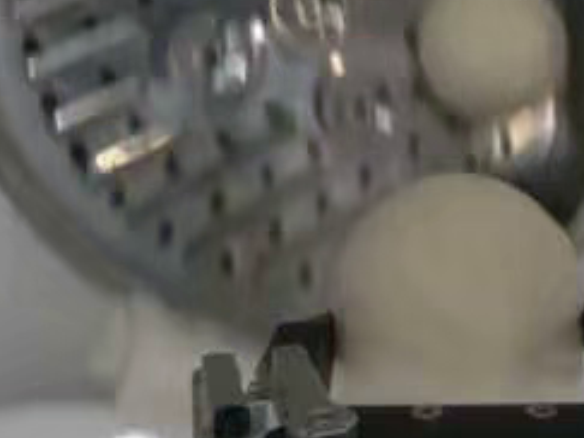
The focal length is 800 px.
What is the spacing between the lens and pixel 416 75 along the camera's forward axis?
0.379 meters

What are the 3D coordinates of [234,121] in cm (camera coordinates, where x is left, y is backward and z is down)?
(2.4, -35.3, -4.3)

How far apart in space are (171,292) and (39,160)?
0.073 m

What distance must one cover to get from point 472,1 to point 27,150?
19.5cm

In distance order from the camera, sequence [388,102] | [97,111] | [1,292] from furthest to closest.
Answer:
1. [1,292]
2. [388,102]
3. [97,111]

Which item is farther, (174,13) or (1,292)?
(1,292)

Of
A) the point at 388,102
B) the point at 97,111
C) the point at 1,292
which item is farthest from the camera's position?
the point at 1,292

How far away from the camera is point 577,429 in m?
0.154

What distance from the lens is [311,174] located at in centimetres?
36.2

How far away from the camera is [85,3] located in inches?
13.30

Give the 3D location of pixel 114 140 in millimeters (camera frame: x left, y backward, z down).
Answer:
(70, -338, -32)

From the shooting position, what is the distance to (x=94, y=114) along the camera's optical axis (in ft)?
1.102

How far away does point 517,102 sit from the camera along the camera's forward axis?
13.89 inches

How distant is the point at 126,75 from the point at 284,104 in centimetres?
6.8

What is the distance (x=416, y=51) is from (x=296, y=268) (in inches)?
4.66

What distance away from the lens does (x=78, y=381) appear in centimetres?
47.6

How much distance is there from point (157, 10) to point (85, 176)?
7.6cm

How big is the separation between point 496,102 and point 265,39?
0.108 metres

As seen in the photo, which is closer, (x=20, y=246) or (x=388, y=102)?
(x=388, y=102)

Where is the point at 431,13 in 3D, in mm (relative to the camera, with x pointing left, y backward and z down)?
(-65, -362, -96)

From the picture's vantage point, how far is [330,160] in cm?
36.5

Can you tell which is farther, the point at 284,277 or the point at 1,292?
the point at 1,292

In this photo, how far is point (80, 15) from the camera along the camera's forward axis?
1.105ft
